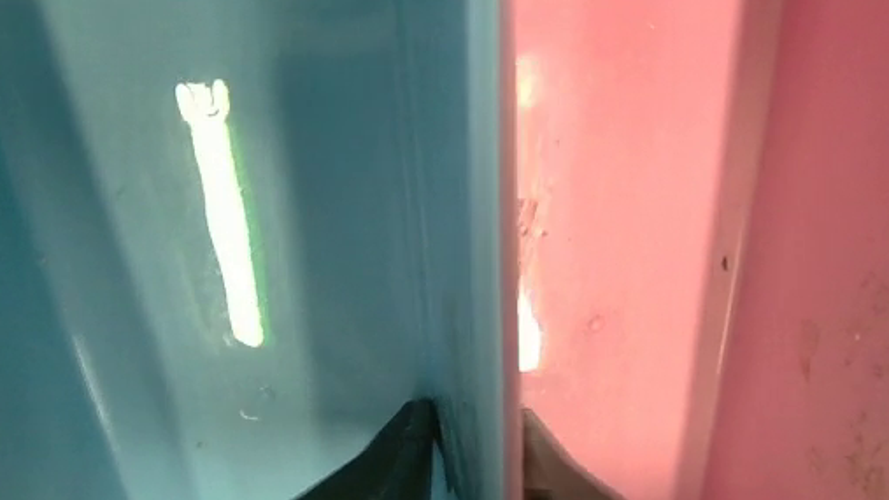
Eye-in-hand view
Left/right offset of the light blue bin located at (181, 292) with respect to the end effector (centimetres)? 6.5 centimetres left.
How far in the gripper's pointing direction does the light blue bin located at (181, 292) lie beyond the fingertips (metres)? Approx. 0.022 metres.
